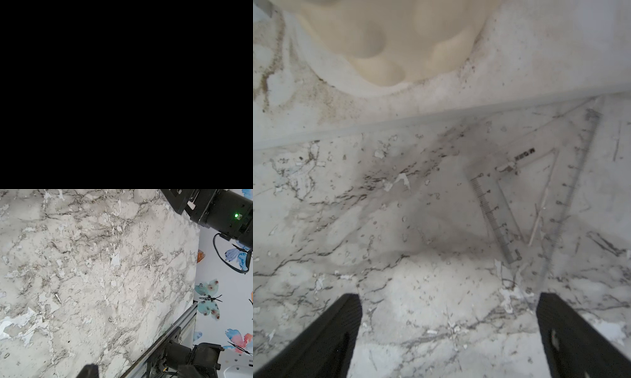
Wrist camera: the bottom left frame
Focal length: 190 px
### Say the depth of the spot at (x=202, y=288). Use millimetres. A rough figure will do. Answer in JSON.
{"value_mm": 752}

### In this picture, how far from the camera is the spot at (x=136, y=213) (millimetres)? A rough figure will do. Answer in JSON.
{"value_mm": 335}

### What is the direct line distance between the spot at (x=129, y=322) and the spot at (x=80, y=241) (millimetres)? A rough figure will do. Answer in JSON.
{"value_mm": 192}

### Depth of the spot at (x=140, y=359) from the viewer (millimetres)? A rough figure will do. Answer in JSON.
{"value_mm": 445}

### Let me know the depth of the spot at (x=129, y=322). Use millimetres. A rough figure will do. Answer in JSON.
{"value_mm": 381}

